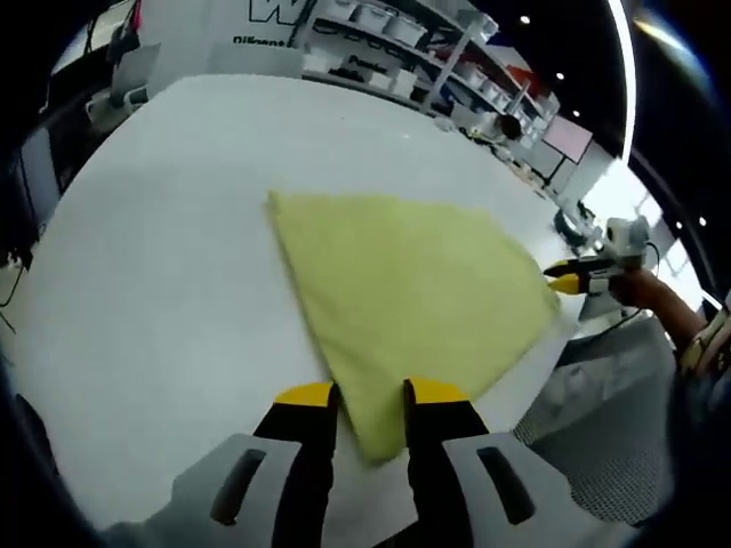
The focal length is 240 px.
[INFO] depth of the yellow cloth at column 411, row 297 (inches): 7.5
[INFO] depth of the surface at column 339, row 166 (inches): 11.6
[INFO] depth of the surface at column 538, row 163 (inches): 130.3
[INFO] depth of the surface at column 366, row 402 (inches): 4.9
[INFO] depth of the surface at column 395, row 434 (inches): 4.6
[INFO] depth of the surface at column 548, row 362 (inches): 8.4
